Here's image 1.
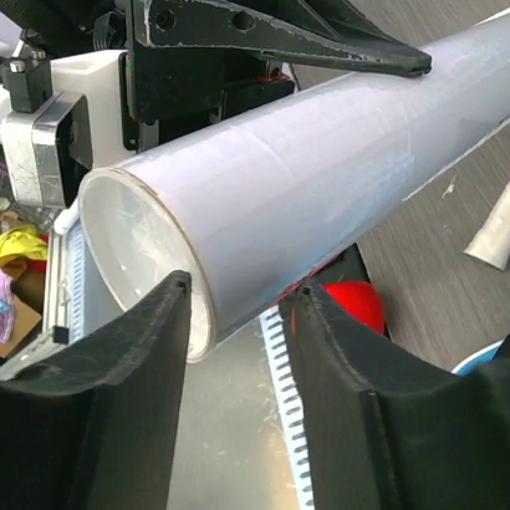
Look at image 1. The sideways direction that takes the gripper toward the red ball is right.
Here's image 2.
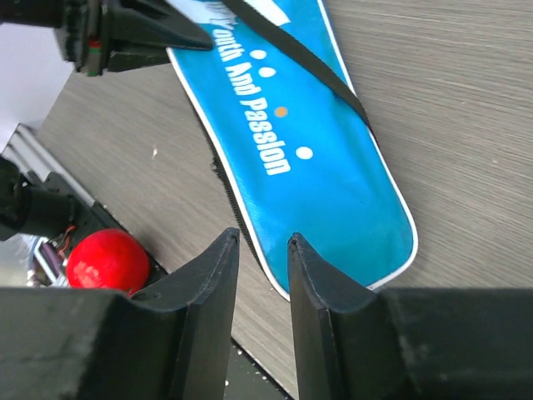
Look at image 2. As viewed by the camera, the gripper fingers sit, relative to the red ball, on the right.
